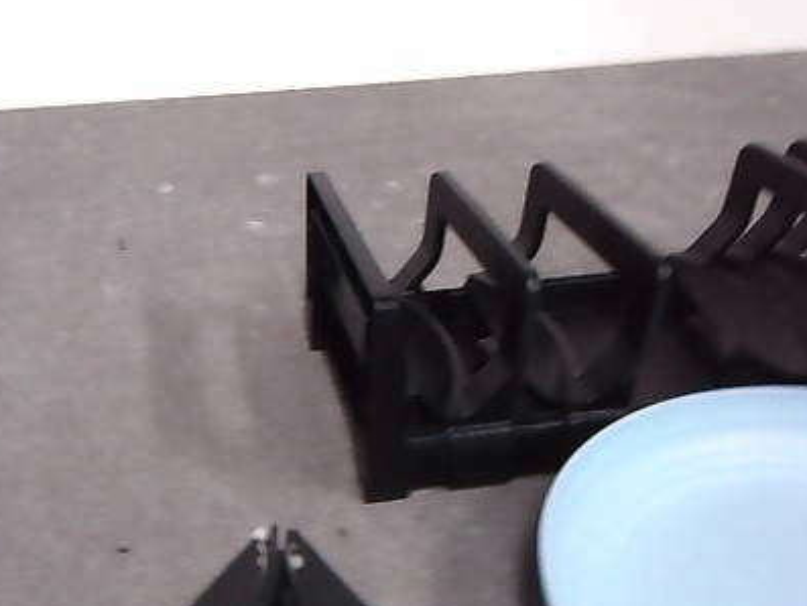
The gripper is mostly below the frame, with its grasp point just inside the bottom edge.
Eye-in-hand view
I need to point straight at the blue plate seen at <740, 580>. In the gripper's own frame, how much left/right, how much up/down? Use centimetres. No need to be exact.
right by 14, down by 9
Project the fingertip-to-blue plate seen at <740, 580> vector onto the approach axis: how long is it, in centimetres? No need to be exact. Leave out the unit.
14
